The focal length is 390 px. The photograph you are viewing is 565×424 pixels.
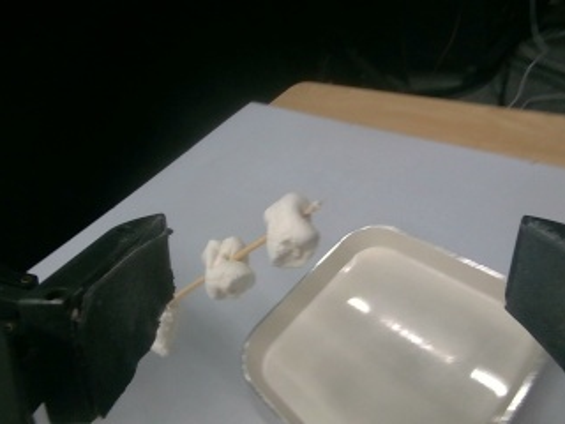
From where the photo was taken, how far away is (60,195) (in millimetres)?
877

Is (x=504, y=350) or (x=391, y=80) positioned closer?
(x=504, y=350)

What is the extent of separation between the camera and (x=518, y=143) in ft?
1.173

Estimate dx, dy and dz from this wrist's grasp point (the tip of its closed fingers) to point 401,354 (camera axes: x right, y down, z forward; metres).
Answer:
(0.061, 0.083, 0.125)

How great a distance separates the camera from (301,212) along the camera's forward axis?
0.153 meters

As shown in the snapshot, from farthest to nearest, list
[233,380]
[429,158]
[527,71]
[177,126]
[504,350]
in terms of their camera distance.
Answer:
[527,71]
[177,126]
[429,158]
[233,380]
[504,350]

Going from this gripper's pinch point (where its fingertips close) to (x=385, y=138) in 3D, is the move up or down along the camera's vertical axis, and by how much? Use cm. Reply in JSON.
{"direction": "up", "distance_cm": 8.5}

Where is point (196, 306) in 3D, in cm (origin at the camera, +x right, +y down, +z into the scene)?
(-7.2, 8.0, 32.9)

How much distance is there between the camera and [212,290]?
153mm

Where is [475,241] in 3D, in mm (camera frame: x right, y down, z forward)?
(143, 22, 277)

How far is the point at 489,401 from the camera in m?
0.200

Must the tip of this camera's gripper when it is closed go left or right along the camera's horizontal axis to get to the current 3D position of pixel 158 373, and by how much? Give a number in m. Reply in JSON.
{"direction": "left", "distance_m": 0.108}

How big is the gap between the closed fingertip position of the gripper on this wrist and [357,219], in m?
0.229

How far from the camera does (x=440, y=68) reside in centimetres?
143.0

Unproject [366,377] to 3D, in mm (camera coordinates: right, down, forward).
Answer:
(52, 102, 235)

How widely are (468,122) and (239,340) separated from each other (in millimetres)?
327

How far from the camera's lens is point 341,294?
0.284 metres

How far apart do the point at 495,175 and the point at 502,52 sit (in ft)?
4.693

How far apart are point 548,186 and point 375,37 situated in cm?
131.2

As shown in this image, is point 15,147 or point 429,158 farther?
point 15,147

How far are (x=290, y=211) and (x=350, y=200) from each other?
213mm

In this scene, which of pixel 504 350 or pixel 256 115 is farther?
pixel 256 115

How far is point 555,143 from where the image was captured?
34.1 cm

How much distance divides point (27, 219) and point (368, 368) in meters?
0.862

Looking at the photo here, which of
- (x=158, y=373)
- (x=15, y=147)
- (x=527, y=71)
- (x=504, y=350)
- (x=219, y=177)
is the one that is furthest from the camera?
(x=527, y=71)

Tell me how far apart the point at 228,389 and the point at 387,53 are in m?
1.460

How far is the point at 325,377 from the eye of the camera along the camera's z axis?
9.61 inches
